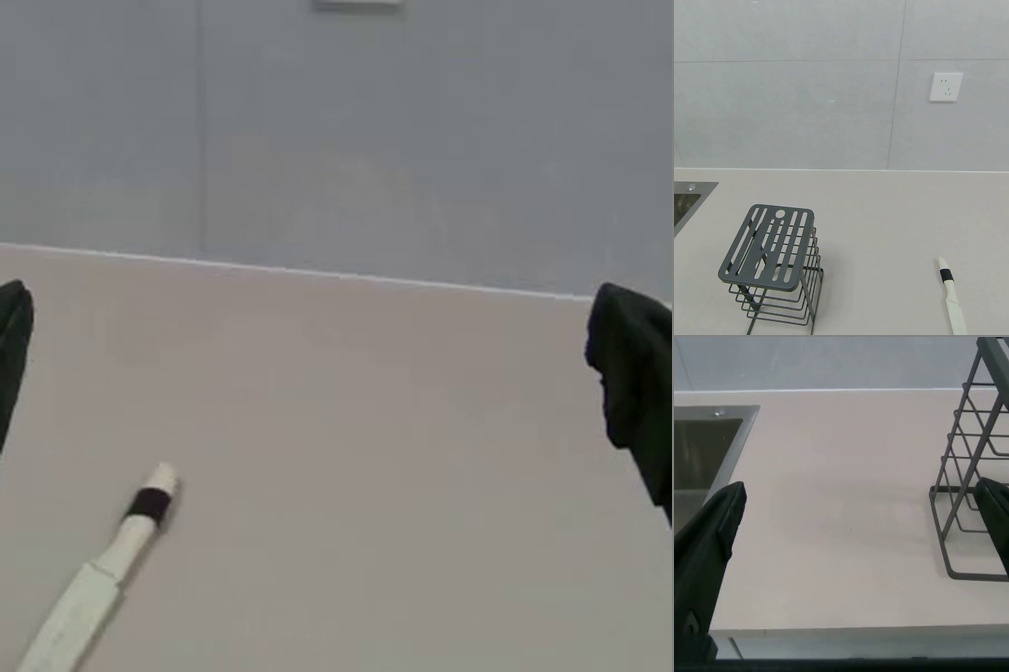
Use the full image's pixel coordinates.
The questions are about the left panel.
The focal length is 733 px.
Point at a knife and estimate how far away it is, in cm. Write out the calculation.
Pixel: (99, 580)
Opposite edges: (72, 579), (118, 608)
Apparent size = sqrt((118 - 72)^2 + (608 - 579)^2) = 54 px
Actual size: about 2.8 cm
Depth = focal length * actual size / apparent size = 733 * 2.8 / 54 = 38.0 cm
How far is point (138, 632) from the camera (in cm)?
37.0
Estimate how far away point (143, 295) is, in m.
0.64
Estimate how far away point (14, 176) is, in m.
0.84
